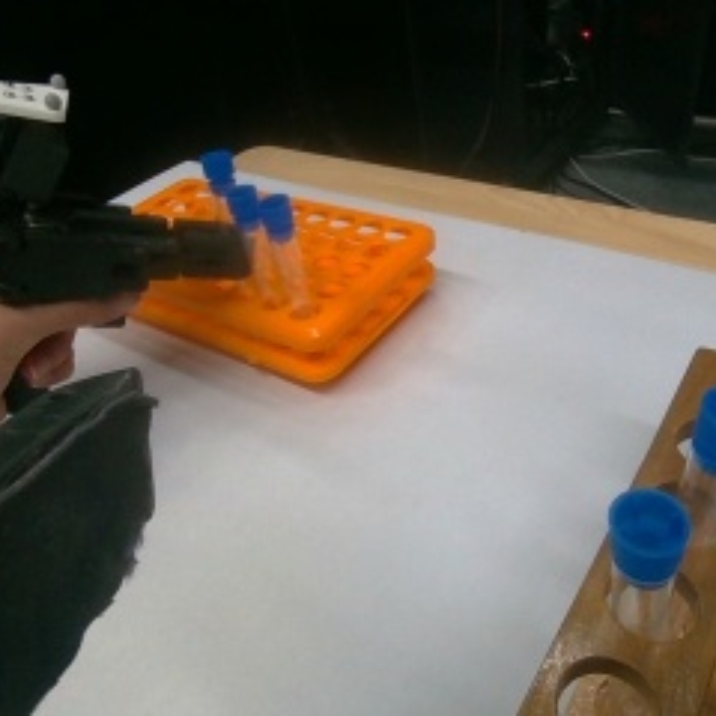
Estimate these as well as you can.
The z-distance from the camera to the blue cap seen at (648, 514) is 141mm.
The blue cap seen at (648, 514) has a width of 16mm.
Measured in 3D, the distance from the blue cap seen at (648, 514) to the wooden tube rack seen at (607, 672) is 45mm.
